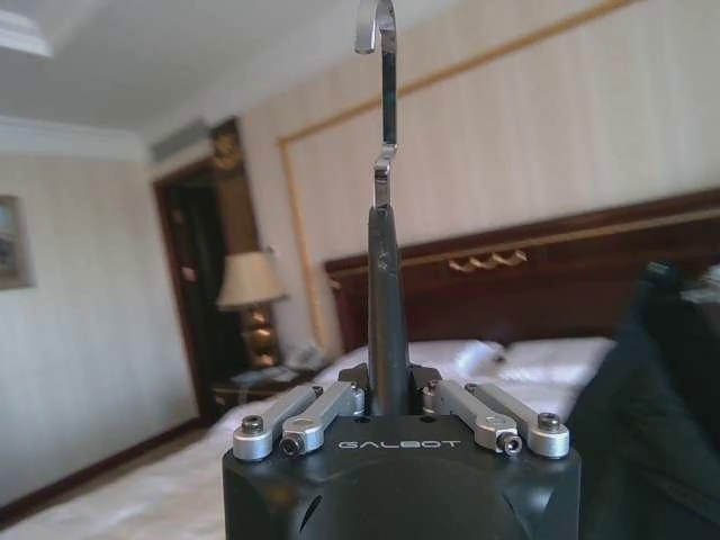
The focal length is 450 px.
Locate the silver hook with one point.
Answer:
[388,68]

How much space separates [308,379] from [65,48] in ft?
7.049

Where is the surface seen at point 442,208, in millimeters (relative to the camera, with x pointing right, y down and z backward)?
(407, -341, -2256)

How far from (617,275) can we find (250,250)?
7.384 ft

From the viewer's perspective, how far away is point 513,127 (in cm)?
200.8

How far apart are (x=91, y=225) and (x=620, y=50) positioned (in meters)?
3.486

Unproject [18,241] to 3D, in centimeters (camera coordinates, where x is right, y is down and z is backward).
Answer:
(-229.2, -22.9, -292.1)

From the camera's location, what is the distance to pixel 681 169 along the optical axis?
168.1cm

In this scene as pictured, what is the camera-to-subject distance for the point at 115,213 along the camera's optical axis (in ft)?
11.375

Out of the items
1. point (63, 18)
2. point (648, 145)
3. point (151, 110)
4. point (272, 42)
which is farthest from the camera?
point (151, 110)

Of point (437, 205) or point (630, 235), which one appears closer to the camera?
point (630, 235)

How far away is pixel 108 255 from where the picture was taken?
339.0 centimetres

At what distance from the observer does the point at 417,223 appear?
2.346m

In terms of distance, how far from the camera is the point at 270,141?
2.864m

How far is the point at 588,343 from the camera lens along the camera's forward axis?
178.3 cm

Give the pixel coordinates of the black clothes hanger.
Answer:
(383, 282)

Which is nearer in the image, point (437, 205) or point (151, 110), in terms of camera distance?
point (437, 205)

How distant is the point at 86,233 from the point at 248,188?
133.2cm

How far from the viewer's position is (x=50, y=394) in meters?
2.974
